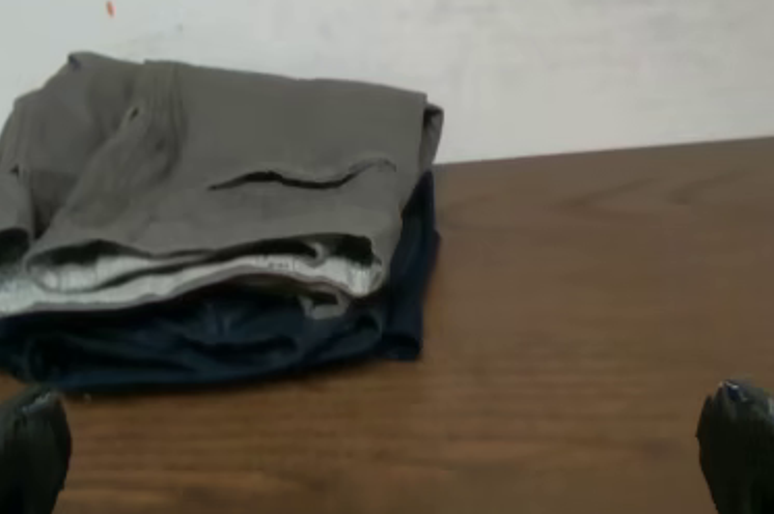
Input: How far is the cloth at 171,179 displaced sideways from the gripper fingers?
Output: left by 0.139 m
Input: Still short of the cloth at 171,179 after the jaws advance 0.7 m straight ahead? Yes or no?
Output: no
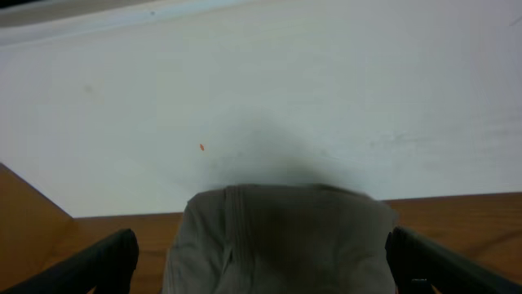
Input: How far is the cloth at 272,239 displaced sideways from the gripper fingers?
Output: right by 0.013 m
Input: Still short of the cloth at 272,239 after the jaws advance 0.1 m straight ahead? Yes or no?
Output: yes
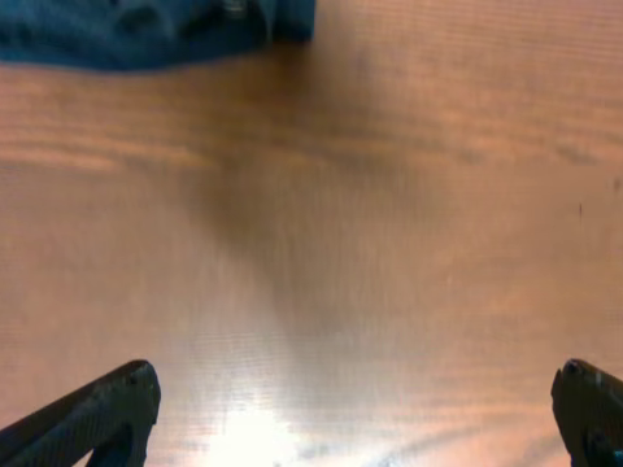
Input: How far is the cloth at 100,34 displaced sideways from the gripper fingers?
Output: left by 0.132 m
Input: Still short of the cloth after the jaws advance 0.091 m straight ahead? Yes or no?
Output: yes
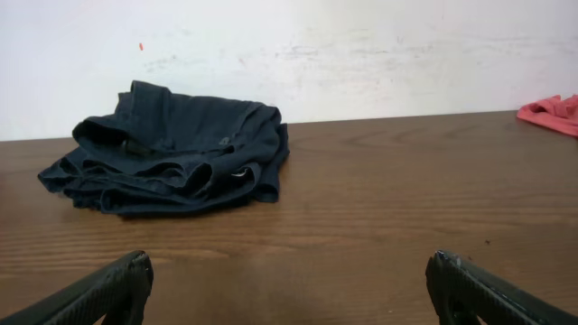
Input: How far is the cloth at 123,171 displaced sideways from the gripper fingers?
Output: left by 0.203 m
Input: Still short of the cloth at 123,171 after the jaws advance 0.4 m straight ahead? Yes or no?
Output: no
